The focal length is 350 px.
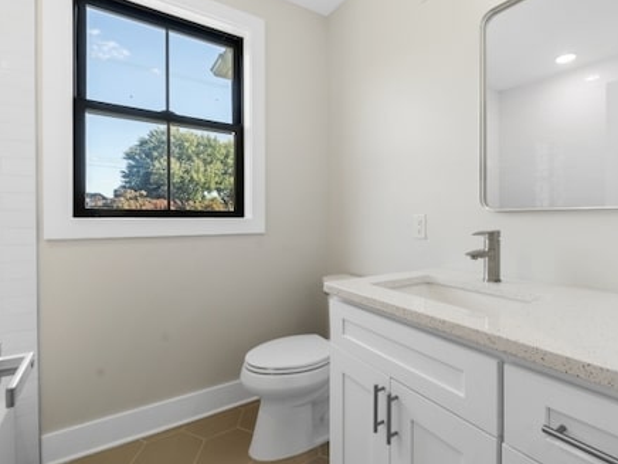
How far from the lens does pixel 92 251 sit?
1801 mm

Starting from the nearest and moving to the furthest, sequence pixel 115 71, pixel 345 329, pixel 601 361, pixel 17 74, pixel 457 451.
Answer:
pixel 601 361 < pixel 457 451 < pixel 345 329 < pixel 17 74 < pixel 115 71

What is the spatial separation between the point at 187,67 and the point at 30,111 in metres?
0.82

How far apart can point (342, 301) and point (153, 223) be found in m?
1.21

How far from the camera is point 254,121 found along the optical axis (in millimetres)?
2147

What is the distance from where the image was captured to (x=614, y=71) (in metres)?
0.97

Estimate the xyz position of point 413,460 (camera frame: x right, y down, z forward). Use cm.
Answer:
(28, 60, 91)

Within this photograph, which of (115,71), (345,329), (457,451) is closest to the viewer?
(457,451)

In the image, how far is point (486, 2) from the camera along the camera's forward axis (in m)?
1.31

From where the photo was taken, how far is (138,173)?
6.47ft

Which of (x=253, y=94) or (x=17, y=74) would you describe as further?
(x=253, y=94)

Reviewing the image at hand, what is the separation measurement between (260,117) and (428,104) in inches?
40.9

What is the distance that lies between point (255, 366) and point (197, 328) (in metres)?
0.59

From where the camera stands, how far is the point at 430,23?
1.57 meters

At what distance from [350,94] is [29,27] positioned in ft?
5.20

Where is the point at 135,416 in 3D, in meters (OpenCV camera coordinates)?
(-0.87, 0.94, 1.89)

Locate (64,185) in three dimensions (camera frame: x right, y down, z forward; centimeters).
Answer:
(-112, -22, 171)

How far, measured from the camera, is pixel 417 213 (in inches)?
66.0

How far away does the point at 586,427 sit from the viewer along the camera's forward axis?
55cm

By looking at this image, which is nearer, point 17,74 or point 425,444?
point 425,444

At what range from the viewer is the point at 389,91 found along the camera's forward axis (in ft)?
6.03

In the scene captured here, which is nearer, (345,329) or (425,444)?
(425,444)

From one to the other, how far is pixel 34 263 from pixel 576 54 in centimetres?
230
